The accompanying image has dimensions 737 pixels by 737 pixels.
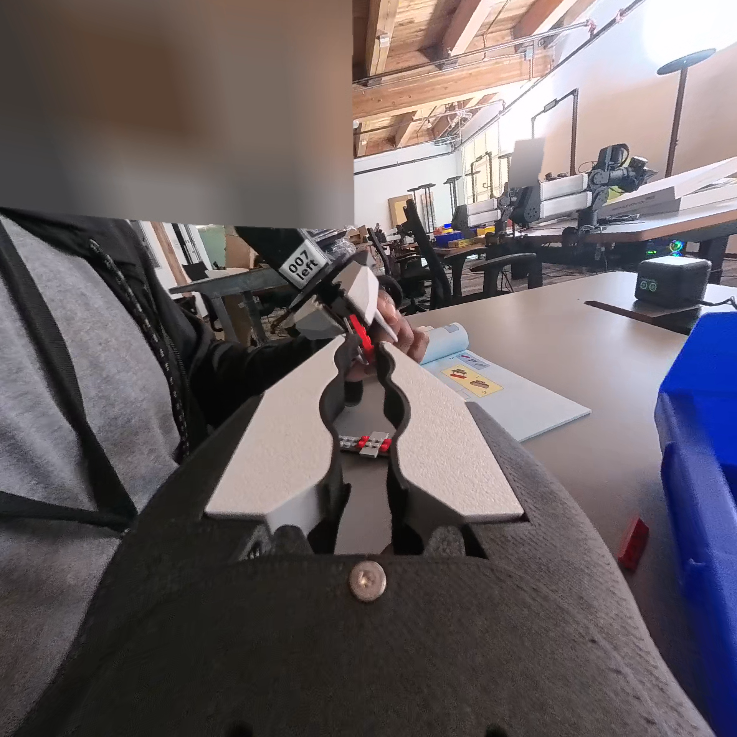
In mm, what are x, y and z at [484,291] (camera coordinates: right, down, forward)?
(487, -325, 1298)

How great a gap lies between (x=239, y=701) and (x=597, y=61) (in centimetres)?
614.4

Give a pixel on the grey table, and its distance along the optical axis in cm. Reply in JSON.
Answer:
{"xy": [558, 339], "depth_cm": 43.4}

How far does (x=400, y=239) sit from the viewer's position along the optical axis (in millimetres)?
3973

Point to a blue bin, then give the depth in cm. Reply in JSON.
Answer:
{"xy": [702, 458], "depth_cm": 15.8}

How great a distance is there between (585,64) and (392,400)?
6.22 m

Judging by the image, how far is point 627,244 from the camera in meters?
1.09

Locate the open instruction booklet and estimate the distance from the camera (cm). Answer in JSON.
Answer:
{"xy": [514, 392], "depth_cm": 33.6}

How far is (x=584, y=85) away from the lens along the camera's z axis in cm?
405.4

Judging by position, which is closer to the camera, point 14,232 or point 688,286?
point 14,232

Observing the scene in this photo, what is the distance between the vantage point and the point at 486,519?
64mm

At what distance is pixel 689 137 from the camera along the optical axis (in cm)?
315.3

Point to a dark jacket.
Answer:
(171, 332)

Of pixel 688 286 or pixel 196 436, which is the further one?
pixel 688 286

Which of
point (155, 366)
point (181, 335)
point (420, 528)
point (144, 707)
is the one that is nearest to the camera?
point (144, 707)

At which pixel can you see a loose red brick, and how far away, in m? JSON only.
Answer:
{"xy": [633, 543], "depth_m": 0.171}

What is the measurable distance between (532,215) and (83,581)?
1.38 metres

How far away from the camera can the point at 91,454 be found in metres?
0.18

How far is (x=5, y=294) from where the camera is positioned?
0.532 feet

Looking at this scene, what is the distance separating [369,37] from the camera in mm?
3860

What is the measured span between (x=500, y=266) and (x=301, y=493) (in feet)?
4.36

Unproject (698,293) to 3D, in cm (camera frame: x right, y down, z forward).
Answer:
(45.4, -10.3, 42.5)
